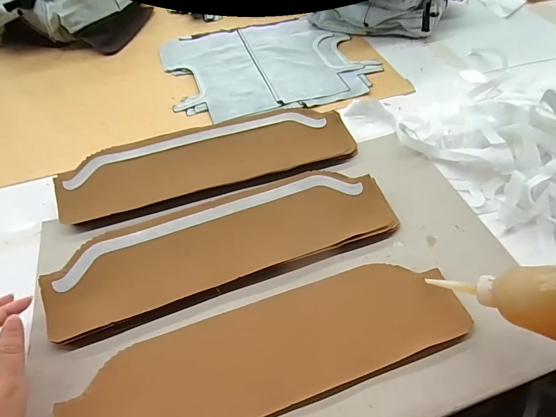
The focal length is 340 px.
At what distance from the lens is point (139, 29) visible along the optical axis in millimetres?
767

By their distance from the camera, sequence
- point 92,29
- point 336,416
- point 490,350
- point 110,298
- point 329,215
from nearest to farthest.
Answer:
point 336,416, point 490,350, point 110,298, point 329,215, point 92,29

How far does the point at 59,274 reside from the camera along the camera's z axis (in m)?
0.384

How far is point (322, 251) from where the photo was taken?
42.8 centimetres

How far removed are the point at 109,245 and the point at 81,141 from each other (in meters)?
0.263

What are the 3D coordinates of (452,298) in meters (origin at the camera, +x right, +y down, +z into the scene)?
(0.193, 0.100, 0.377)

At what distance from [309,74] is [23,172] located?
512 millimetres

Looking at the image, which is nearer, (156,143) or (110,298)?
(110,298)

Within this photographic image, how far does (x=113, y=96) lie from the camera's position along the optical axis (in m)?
0.627

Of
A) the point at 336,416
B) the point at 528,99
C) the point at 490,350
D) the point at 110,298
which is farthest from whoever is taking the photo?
the point at 528,99

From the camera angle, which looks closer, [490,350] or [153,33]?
[490,350]

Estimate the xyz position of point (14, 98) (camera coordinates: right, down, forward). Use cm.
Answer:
(-49.9, -20.8, 64.5)

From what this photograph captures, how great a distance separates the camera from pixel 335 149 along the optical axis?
511mm

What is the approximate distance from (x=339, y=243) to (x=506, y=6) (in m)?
0.789

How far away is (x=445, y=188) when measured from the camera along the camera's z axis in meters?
0.478

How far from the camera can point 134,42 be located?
74.1cm

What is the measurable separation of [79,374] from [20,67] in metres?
0.670

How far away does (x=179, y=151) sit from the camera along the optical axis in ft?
1.657

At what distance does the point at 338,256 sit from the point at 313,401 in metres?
0.165

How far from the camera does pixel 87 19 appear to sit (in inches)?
27.60

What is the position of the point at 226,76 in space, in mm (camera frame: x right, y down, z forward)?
(-98, -253, 652)

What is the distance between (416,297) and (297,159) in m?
0.244
